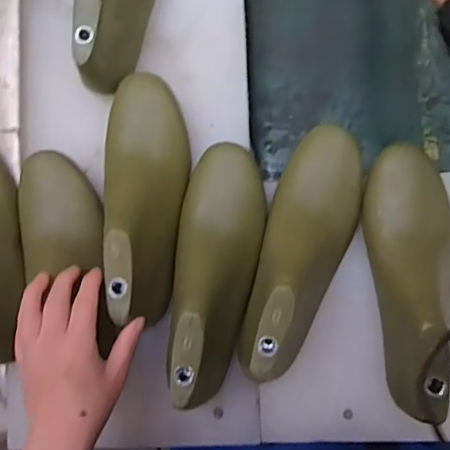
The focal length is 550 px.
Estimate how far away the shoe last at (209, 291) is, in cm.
47.1
